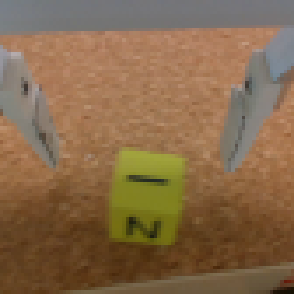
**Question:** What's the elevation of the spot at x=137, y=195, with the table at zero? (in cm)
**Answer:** 3.4 cm

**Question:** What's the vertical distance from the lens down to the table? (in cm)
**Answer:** 18.2 cm

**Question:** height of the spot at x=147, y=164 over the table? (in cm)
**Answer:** 3.6 cm

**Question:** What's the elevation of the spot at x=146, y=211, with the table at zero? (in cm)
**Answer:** 3.2 cm

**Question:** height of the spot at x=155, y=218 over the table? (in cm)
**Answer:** 2.7 cm

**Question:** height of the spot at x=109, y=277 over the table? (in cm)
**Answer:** 0.0 cm

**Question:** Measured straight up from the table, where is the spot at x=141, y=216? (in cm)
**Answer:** 2.8 cm

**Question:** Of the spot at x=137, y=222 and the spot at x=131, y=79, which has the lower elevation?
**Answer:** the spot at x=131, y=79

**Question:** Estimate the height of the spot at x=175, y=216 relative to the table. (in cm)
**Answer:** 3.2 cm

